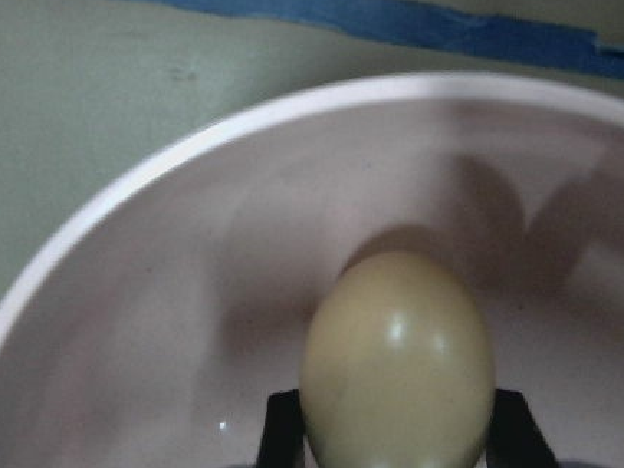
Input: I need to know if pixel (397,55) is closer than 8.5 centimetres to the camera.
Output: No
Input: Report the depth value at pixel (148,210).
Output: Roughly 10.5 centimetres.
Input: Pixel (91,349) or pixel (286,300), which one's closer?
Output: That's pixel (91,349).
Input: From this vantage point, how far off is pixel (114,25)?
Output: I'd say 15.3 centimetres.
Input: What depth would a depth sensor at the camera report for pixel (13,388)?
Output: Somewhere near 11.1 centimetres.
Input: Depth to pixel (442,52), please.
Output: It's roughly 15.1 centimetres from the lens.
